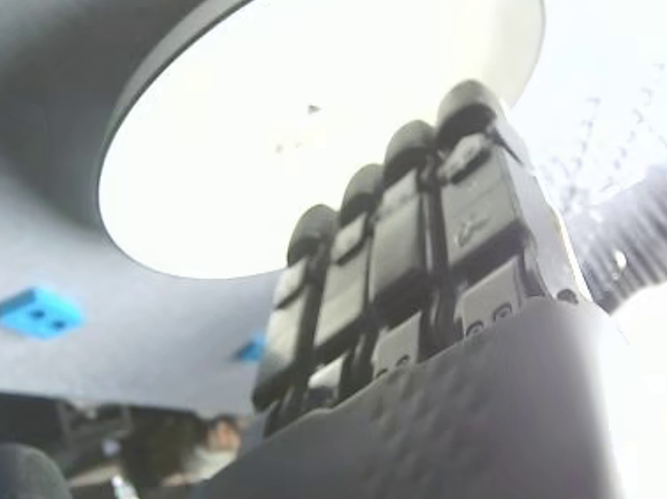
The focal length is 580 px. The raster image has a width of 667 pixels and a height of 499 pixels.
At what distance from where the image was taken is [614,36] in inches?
12.94

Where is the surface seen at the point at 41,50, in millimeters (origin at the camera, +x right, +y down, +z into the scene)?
(-87, -59, 176)

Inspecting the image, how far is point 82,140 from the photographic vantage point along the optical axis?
8.45 inches

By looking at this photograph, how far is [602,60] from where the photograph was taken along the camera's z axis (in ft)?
1.14

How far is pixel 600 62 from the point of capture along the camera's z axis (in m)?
0.35

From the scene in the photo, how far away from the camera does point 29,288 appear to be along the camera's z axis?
0.922 feet

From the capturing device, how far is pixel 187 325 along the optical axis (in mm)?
415

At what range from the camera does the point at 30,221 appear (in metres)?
0.24

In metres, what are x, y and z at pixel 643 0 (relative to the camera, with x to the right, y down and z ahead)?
(0.155, -0.124, 0.312)

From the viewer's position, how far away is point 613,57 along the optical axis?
34.9 centimetres

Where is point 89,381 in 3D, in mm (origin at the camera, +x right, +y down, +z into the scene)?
(-183, 99, 419)

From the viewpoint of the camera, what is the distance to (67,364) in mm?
375
